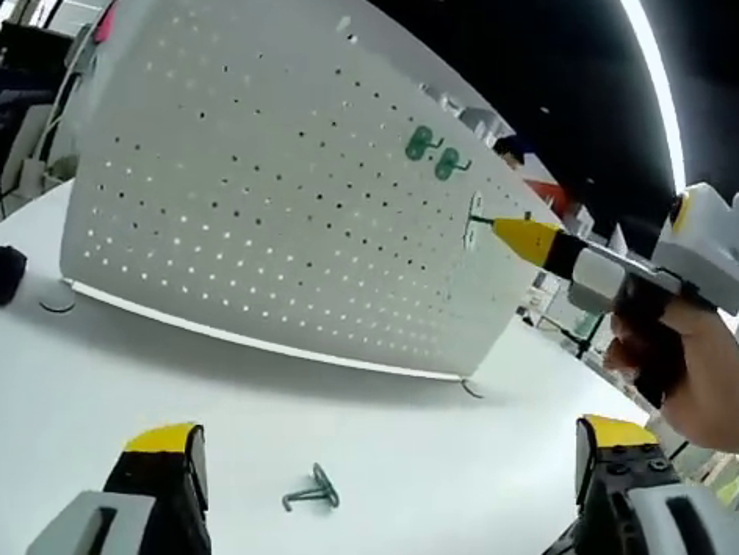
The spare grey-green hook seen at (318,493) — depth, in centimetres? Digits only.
24.0
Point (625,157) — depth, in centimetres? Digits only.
260.1
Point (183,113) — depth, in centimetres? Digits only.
25.7
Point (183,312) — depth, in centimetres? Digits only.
34.5
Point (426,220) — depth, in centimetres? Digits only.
42.5
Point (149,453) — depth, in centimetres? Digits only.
7.0
